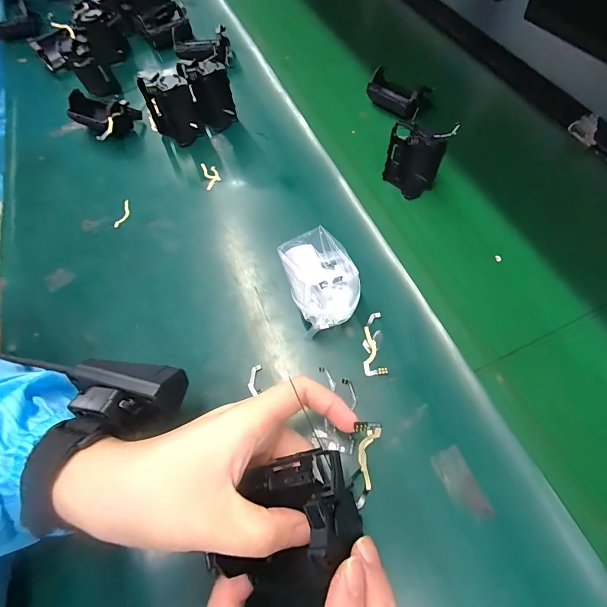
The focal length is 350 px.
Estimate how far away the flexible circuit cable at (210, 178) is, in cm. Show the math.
Opposite edges: (202, 162), (209, 191)
Actual span ≈ 3.4 cm
Span in the image = sqrt((209 - 202)^2 + (191 - 162)^2) = 30 px
Depth = focal length * actual span / span in the image = 350 * 3.4 / 30 = 39.7 cm
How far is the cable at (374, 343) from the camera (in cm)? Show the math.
Opposite edges: (371, 314), (379, 376)
Actual span ≈ 5.3 cm
Span in the image = sqrt((379 - 371)^2 + (376 - 314)^2) = 63 px
Depth = focal length * actual span / span in the image = 350 * 5.3 / 63 = 29.4 cm
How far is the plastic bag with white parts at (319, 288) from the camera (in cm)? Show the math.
Opposite edges: (304, 233), (344, 323)
Actual span ≈ 8.4 cm
Span in the image = sqrt((344 - 304)^2 + (323 - 233)^2) = 98 px
Depth = focal length * actual span / span in the image = 350 * 8.4 / 98 = 30.0 cm
